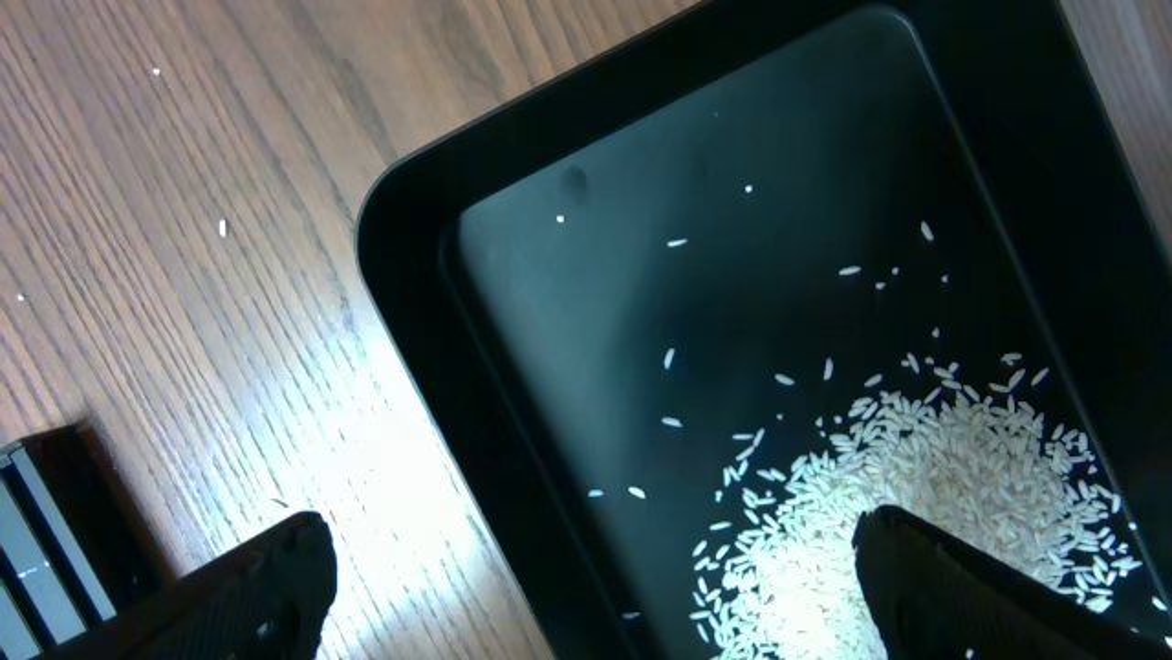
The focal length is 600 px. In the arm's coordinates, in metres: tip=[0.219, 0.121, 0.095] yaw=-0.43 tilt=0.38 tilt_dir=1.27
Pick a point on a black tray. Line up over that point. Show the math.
Black tray: pixel (901, 112)
Going straight down, the gripper lands at: (603, 410)
Error right in the image: about 0.090 m
Error up in the image: about 0.095 m
Image right, in the arm's axes = (cos(yaw), sin(yaw)) = (cos(-0.43), sin(-0.43)) = (0.909, -0.417)
Image up, in the arm's axes = (-sin(yaw), cos(yaw)) = (0.417, 0.909)
Move = error right * image right + error up * image up = 0.090 * (0.909, -0.417) + 0.095 * (0.417, 0.909) = (0.121, 0.049) m
Goal = tip + move = (0.219, 0.121) + (0.121, 0.049) = (0.340, 0.170) m
Distance to move = sqrt(0.121^2 + 0.049^2) = 0.131 m
Lined up to begin with (within 0.02 m)? 0.131 >= 0.02, so no
